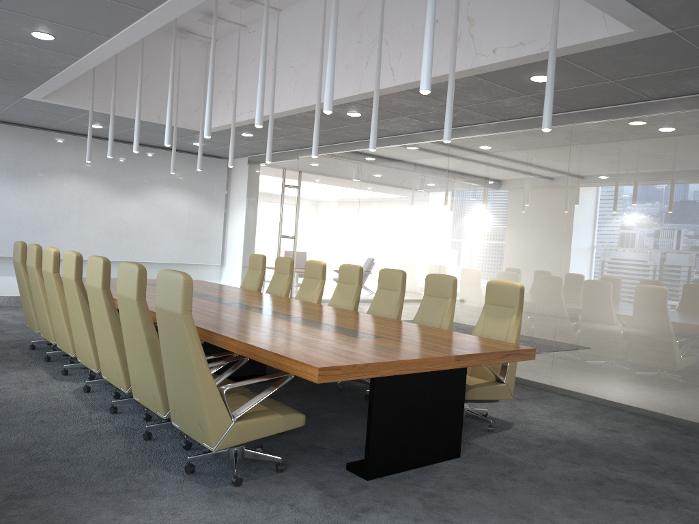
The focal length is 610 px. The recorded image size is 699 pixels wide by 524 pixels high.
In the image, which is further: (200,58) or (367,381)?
(200,58)

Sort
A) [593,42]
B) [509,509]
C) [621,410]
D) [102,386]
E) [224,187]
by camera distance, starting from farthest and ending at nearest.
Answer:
1. [224,187]
2. [621,410]
3. [102,386]
4. [593,42]
5. [509,509]

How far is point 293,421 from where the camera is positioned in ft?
13.9

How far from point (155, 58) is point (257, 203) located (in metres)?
4.08

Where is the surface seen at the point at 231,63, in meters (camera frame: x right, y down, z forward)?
(-1.93, -3.26, 9.90)

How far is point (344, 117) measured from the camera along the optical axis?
8.77 meters

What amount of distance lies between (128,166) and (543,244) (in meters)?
8.94

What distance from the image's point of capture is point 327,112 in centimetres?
451

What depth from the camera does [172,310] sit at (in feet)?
12.7

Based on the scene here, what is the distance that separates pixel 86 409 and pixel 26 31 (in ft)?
12.1

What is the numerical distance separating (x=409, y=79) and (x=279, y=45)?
293cm

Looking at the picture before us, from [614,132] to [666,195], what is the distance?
1.00 metres

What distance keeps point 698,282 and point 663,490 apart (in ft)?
8.85

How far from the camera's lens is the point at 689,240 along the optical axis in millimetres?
6411

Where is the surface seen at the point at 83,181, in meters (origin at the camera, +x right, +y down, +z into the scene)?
(-5.38, -1.64, 12.25)

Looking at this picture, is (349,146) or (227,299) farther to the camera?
(349,146)

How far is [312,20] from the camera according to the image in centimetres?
816

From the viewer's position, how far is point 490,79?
6.38 metres

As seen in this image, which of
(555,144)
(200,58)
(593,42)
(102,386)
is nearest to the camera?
(593,42)

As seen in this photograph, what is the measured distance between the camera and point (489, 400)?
5.67 m

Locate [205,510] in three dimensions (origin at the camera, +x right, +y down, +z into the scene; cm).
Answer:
(-87, 149, 364)

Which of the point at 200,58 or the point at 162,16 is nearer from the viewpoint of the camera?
the point at 162,16

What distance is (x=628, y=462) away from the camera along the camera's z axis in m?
5.09
